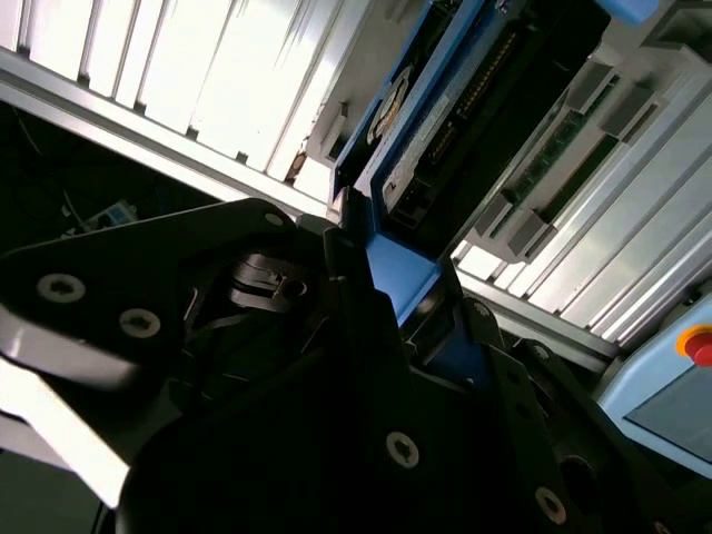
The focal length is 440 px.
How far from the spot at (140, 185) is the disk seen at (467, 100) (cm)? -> roughly 126.8 centimeters
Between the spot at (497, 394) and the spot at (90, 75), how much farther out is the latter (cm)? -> roughly 21.9 centimeters
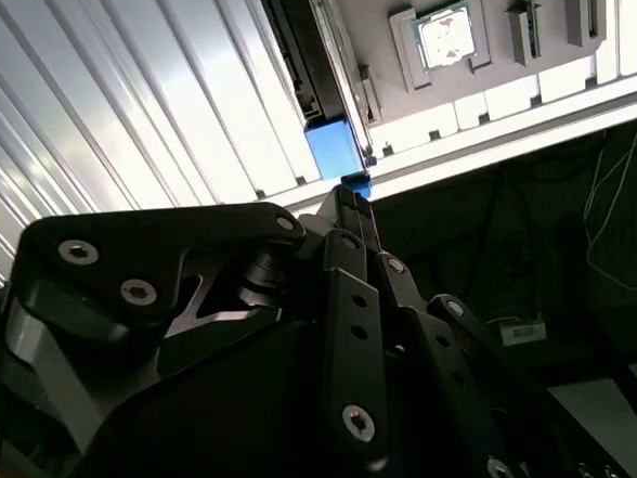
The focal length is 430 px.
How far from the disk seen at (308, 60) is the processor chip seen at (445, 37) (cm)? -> roughly 16.0 centimeters
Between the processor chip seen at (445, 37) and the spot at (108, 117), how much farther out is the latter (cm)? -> roughly 6.6 centimeters
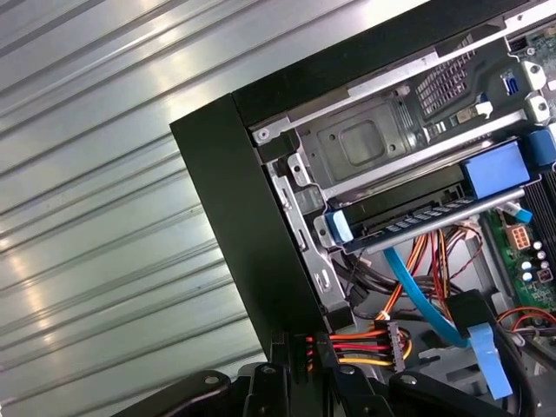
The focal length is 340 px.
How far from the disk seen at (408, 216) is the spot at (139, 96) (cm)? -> roughly 30.4 centimeters
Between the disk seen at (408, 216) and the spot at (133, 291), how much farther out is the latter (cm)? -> roughly 19.0 centimeters
